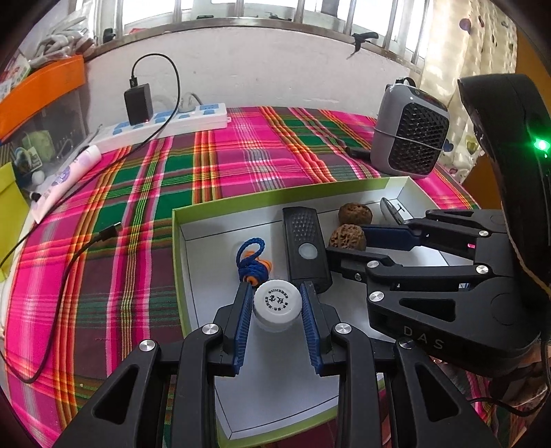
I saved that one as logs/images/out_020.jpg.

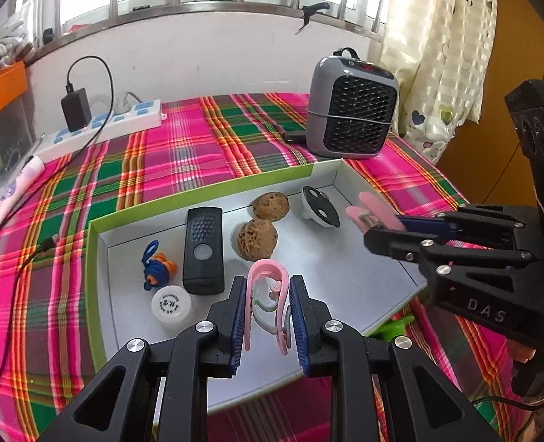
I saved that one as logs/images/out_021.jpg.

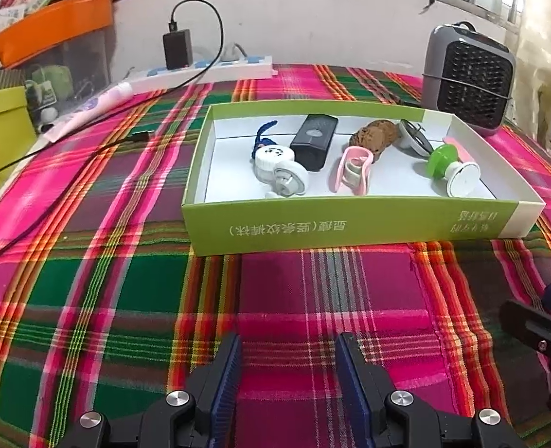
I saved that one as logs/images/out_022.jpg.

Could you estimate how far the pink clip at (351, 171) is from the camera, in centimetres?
19.8 cm
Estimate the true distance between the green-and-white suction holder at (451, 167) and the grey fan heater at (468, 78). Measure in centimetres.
17.3 cm
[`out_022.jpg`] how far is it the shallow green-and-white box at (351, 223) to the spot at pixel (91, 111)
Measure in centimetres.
38.7 cm
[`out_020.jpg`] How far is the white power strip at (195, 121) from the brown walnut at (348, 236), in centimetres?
28.6 cm
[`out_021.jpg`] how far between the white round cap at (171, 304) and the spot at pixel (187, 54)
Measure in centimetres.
49.8 cm
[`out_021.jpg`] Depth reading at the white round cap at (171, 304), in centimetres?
12.3 cm
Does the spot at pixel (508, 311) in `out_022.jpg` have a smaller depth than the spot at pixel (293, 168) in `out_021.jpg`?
Yep
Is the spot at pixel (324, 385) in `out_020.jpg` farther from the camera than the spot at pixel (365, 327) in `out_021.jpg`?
Nope
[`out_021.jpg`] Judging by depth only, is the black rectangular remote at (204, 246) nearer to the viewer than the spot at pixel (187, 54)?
Yep
